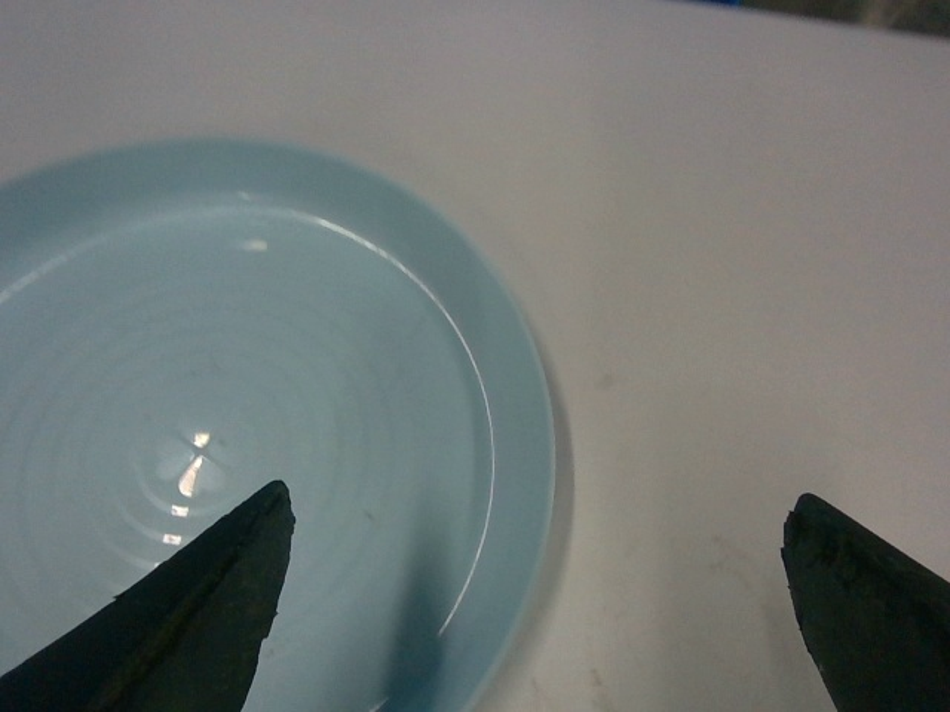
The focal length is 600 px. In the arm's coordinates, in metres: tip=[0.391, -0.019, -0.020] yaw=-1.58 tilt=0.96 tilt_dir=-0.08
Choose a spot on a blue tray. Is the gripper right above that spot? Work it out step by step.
Blue tray: pixel (254, 430)
Where the gripper would land: (494, 550)
Error right in the image: about -0.067 m
Error up in the image: about 0.029 m
Image right, in the arm's axes = (cos(yaw), sin(yaw)) = (cos(-1.58), sin(-1.58)) = (-0.009, -1.000)
Image up, in the arm's axes = (-sin(yaw), cos(yaw)) = (1.000, -0.009)
Move = error right * image right + error up * image up = -0.067 * (-0.009, -1.000) + 0.029 * (1.000, -0.009) = (0.030, 0.067) m
Target = tip + move = (0.391, -0.019) + (0.030, 0.067) = (0.421, 0.048) m
Length of the move = sqrt(0.030^2 + 0.067^2) = 0.073 m
Lined up (within 0.02 m)? 0.073 >= 0.02, so no
